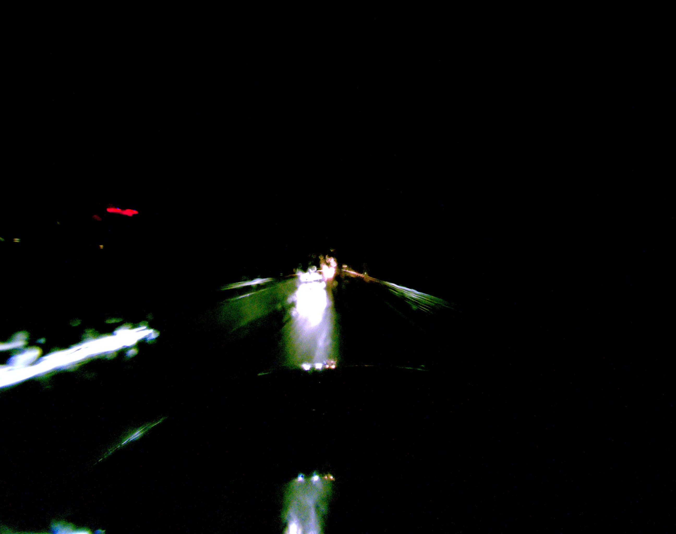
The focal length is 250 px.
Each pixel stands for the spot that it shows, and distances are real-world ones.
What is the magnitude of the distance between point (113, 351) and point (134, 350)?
24 cm

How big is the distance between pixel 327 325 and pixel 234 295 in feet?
8.16

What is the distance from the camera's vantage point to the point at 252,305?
706 cm

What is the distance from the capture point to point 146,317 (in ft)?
12.4

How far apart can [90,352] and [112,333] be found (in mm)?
334

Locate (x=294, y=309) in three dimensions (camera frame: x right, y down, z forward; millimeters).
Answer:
(-1811, 1638, 9453)

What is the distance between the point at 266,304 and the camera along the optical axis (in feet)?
35.2

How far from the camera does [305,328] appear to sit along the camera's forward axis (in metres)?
6.64

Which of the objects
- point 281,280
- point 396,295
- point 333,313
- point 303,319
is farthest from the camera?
point 281,280

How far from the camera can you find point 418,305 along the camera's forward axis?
8.67 meters

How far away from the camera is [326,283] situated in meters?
26.4

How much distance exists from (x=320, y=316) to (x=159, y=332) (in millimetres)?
4814

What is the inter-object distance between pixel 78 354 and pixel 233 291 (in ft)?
10.5

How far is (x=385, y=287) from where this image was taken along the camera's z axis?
49.1ft

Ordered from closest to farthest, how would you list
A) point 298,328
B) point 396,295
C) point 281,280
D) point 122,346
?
point 122,346
point 298,328
point 396,295
point 281,280

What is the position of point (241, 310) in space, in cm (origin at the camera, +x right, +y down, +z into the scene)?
(-260, 116, 653)

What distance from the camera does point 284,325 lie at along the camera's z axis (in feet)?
22.2

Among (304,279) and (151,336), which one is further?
(304,279)

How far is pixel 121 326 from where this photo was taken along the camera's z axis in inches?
138

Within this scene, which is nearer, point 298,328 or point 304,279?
point 298,328

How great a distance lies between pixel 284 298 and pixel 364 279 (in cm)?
1490

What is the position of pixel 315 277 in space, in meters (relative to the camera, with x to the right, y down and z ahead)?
(-2.85, 1.20, 26.73)

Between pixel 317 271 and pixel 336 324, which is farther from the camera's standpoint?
pixel 317 271
